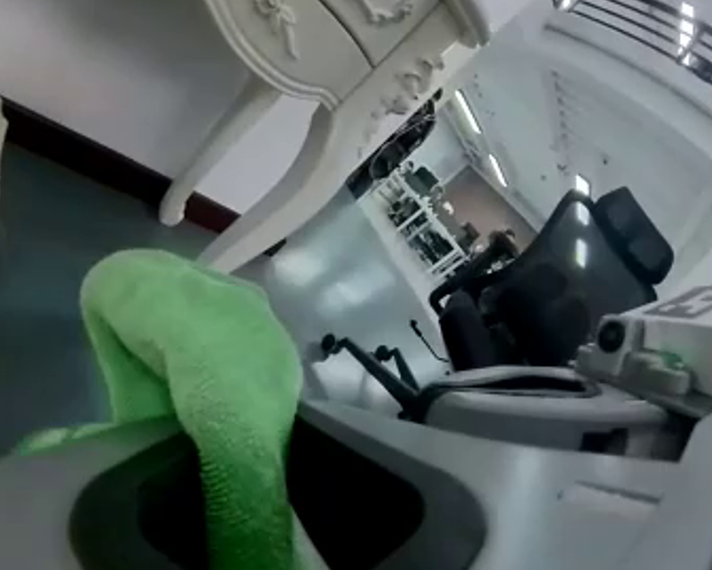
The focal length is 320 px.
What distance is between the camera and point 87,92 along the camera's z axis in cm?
46.7

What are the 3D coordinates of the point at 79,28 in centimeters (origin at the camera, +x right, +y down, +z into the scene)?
(-53.5, -52.7, 36.1)

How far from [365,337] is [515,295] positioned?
0.615 m

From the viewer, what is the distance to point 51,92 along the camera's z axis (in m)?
0.417

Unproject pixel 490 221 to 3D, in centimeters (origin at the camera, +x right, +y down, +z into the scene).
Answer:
(241.5, -107.4, 565.3)

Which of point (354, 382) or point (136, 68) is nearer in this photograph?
point (136, 68)

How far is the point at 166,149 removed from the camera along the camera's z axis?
2.213 ft

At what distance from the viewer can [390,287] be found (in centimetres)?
222.9

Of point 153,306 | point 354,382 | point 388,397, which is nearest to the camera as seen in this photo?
point 153,306

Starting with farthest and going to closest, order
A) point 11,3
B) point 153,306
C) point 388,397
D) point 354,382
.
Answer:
point 388,397, point 354,382, point 11,3, point 153,306

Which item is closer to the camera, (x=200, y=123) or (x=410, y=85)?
(x=410, y=85)

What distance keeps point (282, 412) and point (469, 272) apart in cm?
99.5

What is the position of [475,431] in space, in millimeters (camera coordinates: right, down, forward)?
(48, 56, 123)

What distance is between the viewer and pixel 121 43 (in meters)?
0.435

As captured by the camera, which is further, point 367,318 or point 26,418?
point 367,318

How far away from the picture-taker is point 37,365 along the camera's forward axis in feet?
1.158

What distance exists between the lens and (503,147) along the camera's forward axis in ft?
18.794

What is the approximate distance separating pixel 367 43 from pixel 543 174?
19.475ft

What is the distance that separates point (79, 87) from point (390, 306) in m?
1.792

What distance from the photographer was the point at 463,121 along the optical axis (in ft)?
18.046

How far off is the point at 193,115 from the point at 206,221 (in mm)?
345

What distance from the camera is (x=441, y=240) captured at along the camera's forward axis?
5.573 meters

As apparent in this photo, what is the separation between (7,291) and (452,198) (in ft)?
20.674
